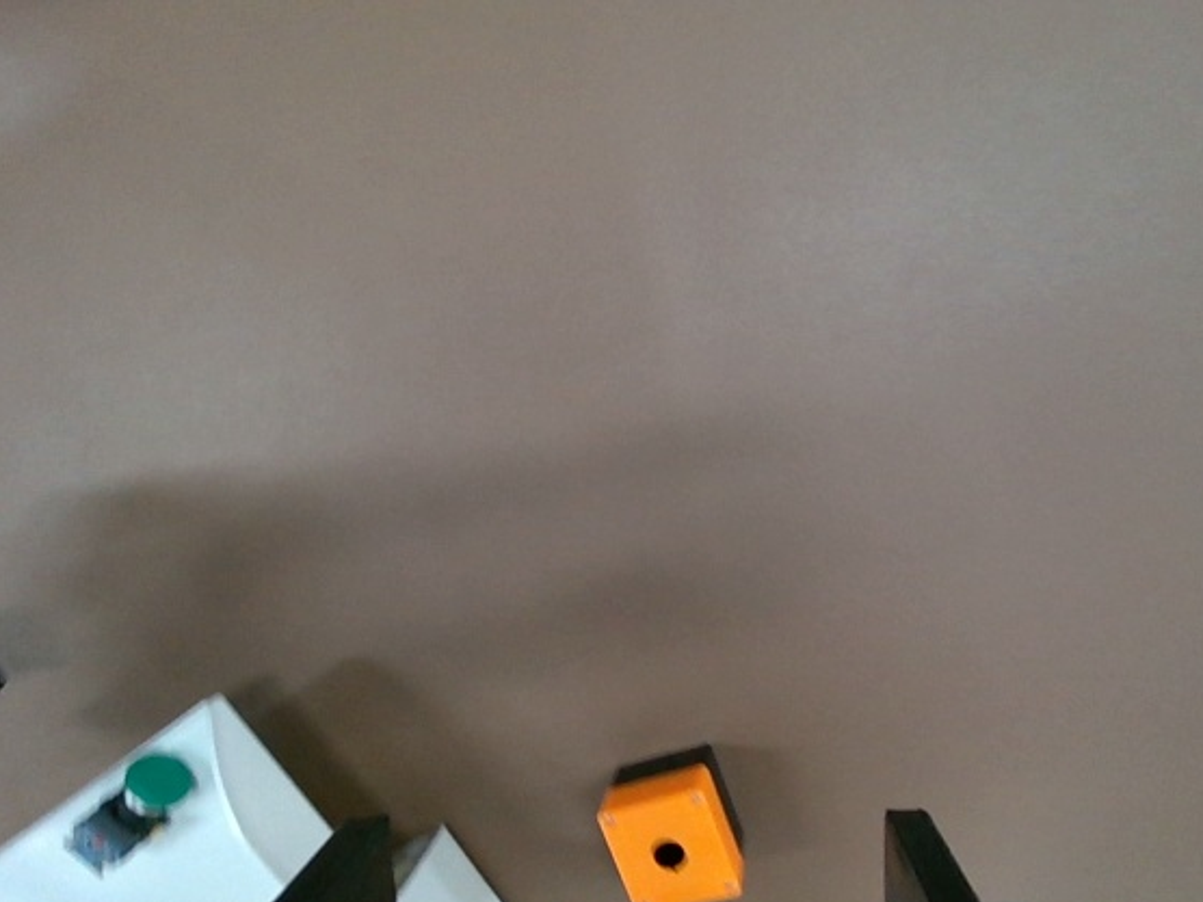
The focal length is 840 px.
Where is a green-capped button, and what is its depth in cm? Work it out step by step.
Location: (159, 779)
Opposite edges: (160, 755), (160, 812)
Apparent span = 812 - 755 = 57 px
True span: about 3.6 cm
Depth = focal length * true span / apparent span = 840 * 3.6 / 57 = 53.1 cm
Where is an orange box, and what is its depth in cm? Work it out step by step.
Location: (669, 820)
Opposite edges: (612, 855), (733, 814)
Apparent span = sqrt((733 - 612)^2 + (855 - 814)^2) = 128 px
True span: about 8.3 cm
Depth = focal length * true span / apparent span = 840 * 8.3 / 128 = 54.5 cm
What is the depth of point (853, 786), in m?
0.580
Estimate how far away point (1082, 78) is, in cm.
46.1
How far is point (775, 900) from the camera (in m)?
0.609
